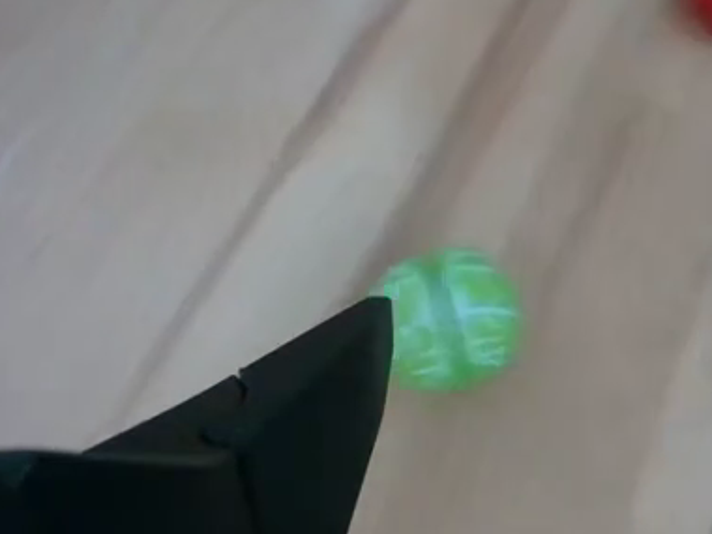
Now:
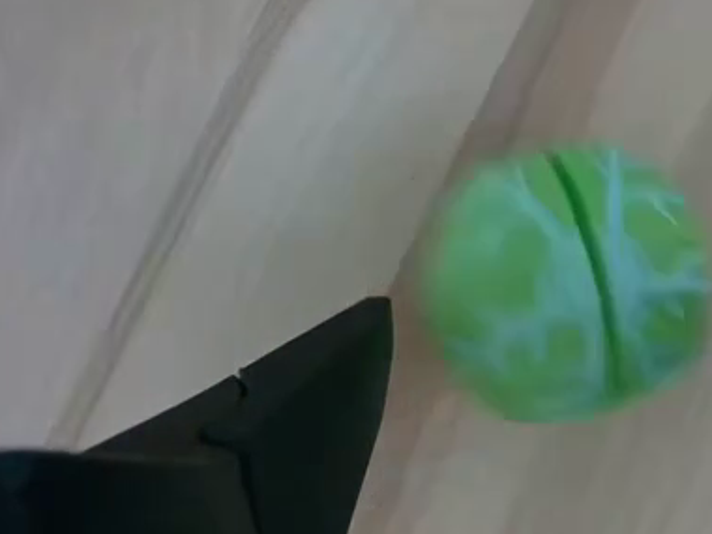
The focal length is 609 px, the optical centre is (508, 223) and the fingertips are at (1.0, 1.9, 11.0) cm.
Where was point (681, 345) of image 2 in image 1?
[493, 339]
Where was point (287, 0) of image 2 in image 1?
[280, 169]
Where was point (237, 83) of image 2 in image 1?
[245, 215]
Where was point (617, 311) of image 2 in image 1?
[455, 320]
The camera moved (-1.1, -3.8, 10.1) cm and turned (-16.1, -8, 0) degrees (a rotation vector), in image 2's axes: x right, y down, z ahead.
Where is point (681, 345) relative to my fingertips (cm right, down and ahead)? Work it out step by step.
In image 1: (493, 339)
Lens distortion: small
Without the rotation = (493, 339) rotated by (16.1, 8, 0) degrees = (579, 166)
Parallax in y = 166 - 345 = -179 px
Pixels from centre = 166 - 223 = -57 px
Depth = (focal length · move down - pixels from centre · move ahead) / parallax = (609 · (-3.8) - (-57) · 10.1) / (-179) = (-2314.2 - (-575.7)) / (-179) = -1738.5 / (-179) = 9.7 cm
Right of the camera = (x - centre x) · depth / focal length = (681 - 508) · 9.7 / 609 = 2.8 cm
Down from the camera = (y - centre y) · depth / focal length = (345 - 223) · 9.7 / 609 = 1.9 cm
Offset = (right, down, depth) - fingertips = (2.8, 1.9, 9.7) - (1.0, 1.9, 11.0) = (1.8, 0.0, -1.3) cm
Between the fingers? yes
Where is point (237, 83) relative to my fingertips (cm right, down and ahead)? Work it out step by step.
In image 1: (245, 215)
Lens distortion: small
Without the rotation = (245, 215) rotated by (16.1, 8, 0) degrees = (332, 43)
Parallax in x = 332 - 237 = 95 px
Pixels from centre = 332 - 508 = -176 px
Depth = (focal length · move right - pixels from centre · move ahead) / parallax = (609 · (-1.1) - (-176) · 10.1) / 95 = (-669.9 - (-1777.6)) / 95 = 1107.7 / 95 = 11.7 cm
Right of the camera = (x - centre x) · depth / focal length = (237 - 508) · 11.7 / 609 = -5.2 cm
Down from the camera = (y - centre y) · depth / focal length = (83 - 223) · 11.7 / 609 = -2.7 cm
Offset = (right, down, depth) - fingertips = (-5.2, -2.7, 11.7) - (1.0, 1.9, 11.0) = (-6.2, -4.6, 0.7) cm
Between the fingers? no
